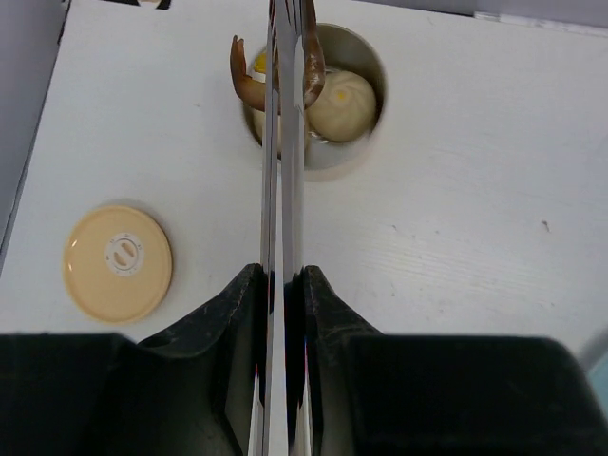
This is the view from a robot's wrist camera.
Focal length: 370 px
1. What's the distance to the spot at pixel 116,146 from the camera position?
38.2 centimetres
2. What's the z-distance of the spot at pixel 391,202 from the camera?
33.6 centimetres
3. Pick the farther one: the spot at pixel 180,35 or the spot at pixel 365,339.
The spot at pixel 180,35
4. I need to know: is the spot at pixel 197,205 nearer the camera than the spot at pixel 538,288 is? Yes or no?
No
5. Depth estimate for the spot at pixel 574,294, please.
30.9 centimetres
